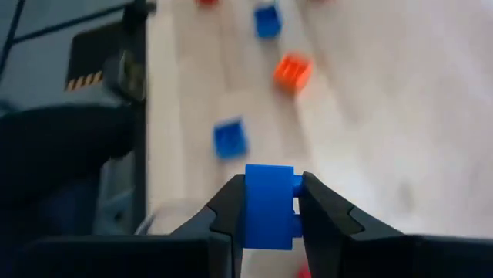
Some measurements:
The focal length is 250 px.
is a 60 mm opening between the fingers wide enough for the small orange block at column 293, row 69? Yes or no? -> yes
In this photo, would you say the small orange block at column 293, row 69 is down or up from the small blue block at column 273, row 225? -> up
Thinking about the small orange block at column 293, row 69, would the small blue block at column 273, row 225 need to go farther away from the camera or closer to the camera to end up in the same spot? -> farther
